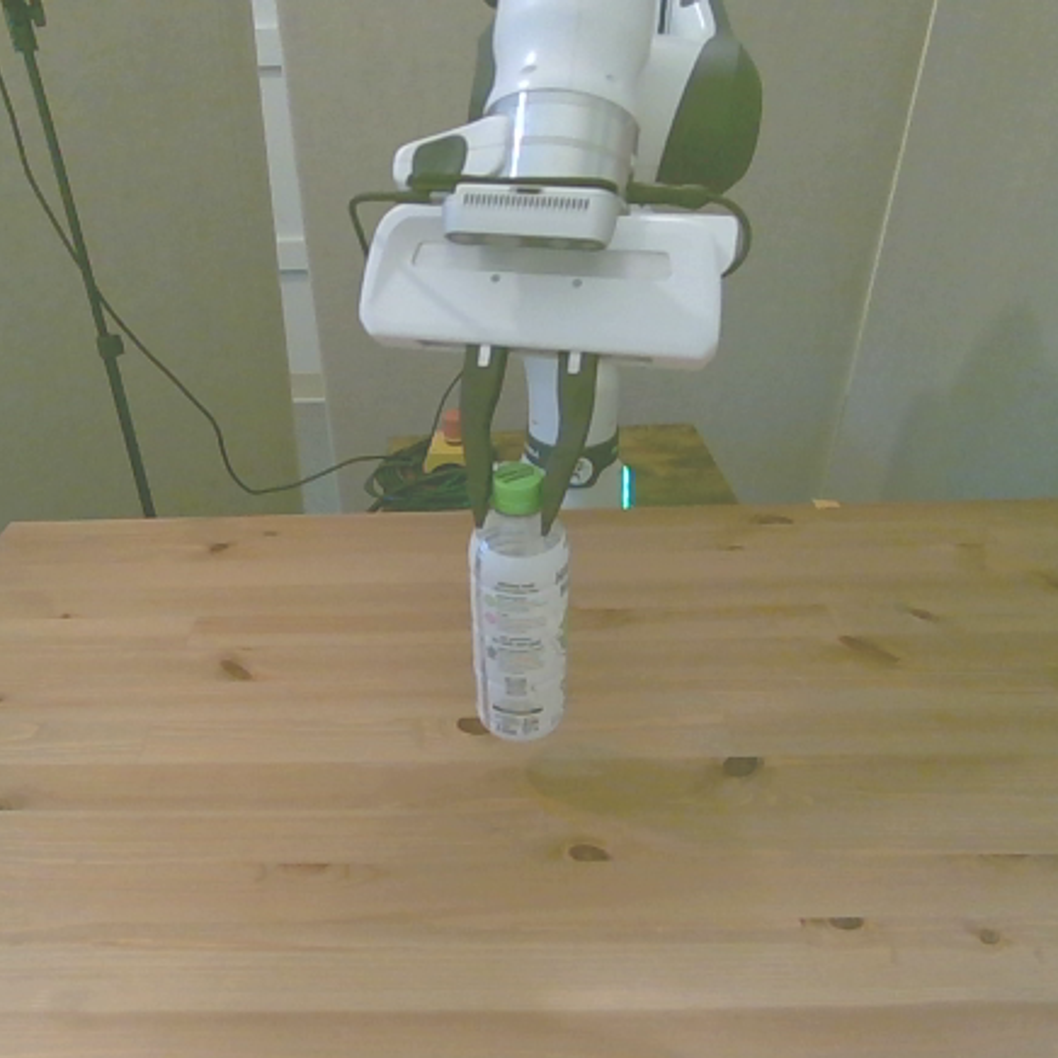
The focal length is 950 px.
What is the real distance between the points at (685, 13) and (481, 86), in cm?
18.0
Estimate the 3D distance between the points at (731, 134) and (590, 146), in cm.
13.7
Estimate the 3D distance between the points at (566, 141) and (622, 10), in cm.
7.5
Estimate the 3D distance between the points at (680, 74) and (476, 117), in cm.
12.4
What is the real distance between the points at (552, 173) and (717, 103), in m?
0.15
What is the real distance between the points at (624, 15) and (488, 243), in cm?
13.2
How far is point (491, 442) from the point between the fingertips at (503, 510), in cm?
3.9
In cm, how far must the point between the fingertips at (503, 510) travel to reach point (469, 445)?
4.2
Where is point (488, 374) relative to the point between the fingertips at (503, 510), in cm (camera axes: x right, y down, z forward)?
-0.9, -7.6, -0.9
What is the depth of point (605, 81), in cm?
49.7
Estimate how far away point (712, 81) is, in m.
0.57
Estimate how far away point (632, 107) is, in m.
0.51
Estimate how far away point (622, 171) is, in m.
0.51
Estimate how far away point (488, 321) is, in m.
0.53
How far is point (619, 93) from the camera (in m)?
0.50
